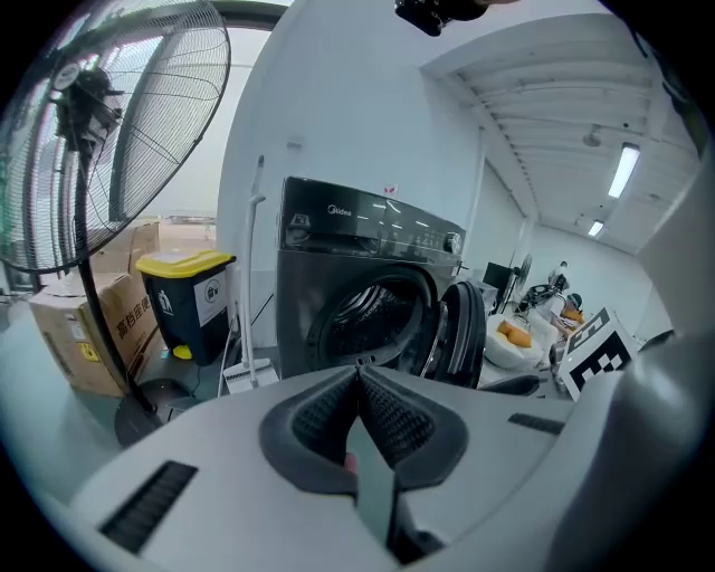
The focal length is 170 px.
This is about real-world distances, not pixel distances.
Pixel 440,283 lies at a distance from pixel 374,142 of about 44.0 inches.
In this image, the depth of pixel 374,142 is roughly 39.9 inches.
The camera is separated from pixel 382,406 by 3.2 inches.
